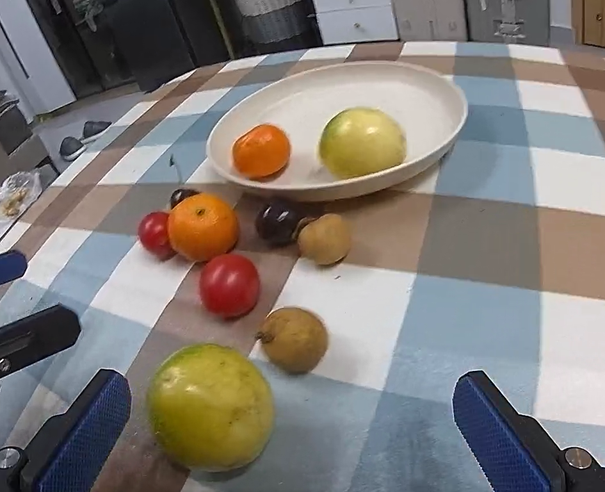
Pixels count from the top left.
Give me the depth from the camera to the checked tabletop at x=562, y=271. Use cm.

Roughly 21.3 cm from the viewpoint.

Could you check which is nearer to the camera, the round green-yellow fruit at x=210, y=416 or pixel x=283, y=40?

The round green-yellow fruit at x=210, y=416 sits closer.

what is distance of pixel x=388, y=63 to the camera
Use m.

About 0.419 m from the camera.

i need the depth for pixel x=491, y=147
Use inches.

That's 12.6 in.

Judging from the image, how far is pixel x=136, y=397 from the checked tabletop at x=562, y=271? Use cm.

~28.7 cm

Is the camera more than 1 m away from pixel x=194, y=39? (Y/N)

Y

